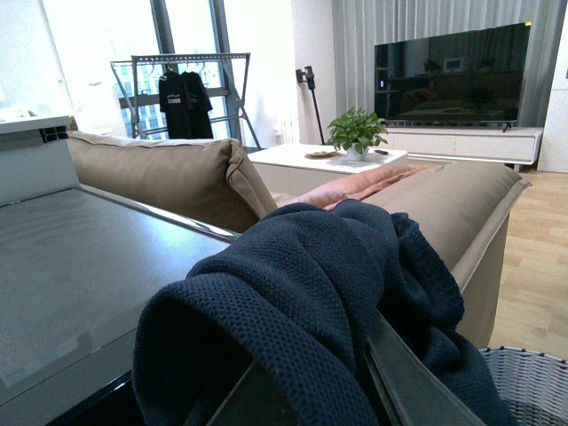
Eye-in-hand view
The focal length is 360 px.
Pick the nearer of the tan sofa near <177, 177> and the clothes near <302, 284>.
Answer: Pretty sure it's the clothes.
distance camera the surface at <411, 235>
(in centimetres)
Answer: I'd say 10.8 centimetres.
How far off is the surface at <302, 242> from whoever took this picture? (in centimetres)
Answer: 7.8 centimetres or so.
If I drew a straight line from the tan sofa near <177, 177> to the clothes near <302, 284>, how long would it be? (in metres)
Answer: Close to 0.679 metres.
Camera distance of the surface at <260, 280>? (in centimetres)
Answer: The camera is 6.5 centimetres from the surface at <260, 280>.
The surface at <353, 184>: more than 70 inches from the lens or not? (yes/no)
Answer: No.
